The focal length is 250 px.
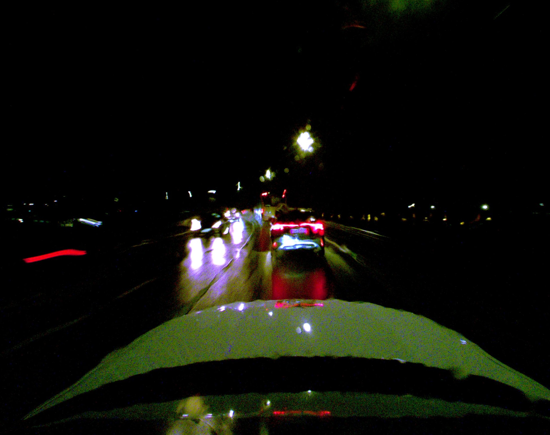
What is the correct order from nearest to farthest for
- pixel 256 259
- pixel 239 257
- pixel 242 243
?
pixel 256 259 → pixel 239 257 → pixel 242 243

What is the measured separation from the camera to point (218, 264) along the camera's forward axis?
6.99m

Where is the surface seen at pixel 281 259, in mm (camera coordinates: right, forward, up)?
(188, 6729, -1105)

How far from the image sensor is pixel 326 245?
6.94 meters

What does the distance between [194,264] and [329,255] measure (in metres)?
3.83

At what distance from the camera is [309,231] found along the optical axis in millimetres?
6944

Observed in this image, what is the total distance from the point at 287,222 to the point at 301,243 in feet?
2.25

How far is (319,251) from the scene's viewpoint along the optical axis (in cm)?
695

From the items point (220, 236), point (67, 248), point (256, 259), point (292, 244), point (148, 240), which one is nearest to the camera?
point (67, 248)

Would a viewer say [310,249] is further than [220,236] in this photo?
No

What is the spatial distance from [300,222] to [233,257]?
8.05ft

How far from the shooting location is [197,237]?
14.8m

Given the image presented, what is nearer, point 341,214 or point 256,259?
point 256,259

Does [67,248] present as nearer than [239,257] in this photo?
Yes

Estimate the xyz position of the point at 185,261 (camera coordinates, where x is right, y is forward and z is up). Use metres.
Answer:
(-2.66, 7.65, -1.27)

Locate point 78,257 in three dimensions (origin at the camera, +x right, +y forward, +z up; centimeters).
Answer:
(-365, 494, -73)

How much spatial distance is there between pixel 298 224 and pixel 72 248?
191 inches

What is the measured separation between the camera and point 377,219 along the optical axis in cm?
1414

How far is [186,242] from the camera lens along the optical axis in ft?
40.4

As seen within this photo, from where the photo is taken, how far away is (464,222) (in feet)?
24.5

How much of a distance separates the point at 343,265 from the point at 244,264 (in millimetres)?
2673

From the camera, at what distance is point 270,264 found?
6.79 metres

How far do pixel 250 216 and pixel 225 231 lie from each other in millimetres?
41589
